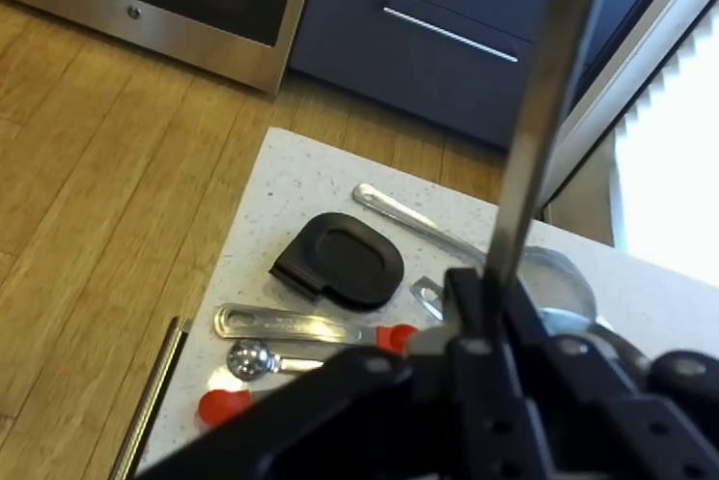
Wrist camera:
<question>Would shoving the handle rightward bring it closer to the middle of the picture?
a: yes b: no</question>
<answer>b</answer>
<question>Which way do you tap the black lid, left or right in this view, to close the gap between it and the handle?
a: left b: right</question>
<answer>b</answer>
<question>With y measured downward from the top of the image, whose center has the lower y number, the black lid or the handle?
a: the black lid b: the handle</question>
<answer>b</answer>
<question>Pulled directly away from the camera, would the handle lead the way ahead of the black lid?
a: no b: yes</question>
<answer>a</answer>
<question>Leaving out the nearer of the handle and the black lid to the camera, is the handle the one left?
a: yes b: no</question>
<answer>b</answer>
